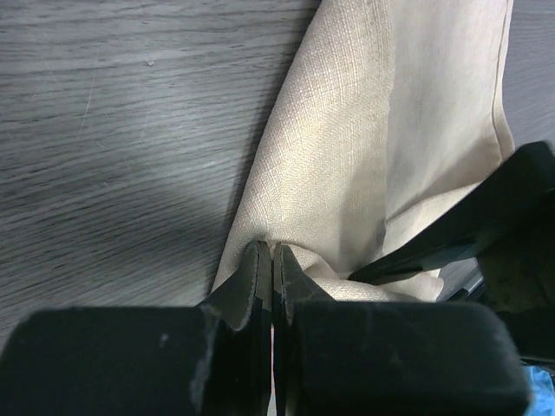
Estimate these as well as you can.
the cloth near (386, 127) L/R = right
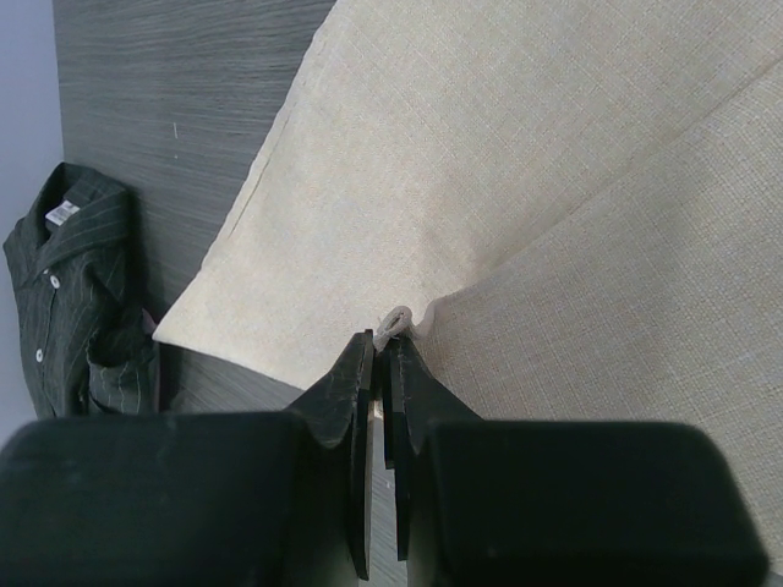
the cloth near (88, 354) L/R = left
